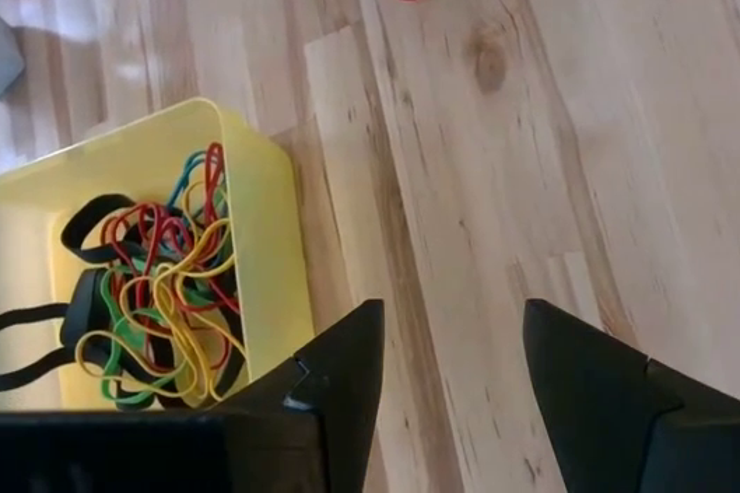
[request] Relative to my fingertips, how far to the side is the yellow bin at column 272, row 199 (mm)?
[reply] Probably 95 millimetres to the left.
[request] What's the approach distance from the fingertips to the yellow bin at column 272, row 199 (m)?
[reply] Estimated 0.150 metres.
